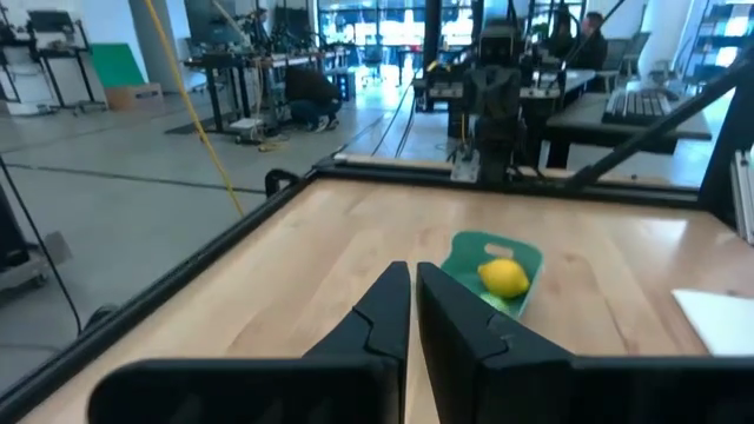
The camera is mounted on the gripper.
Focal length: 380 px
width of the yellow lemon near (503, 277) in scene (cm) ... 4.2
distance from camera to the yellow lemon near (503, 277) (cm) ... 40.7
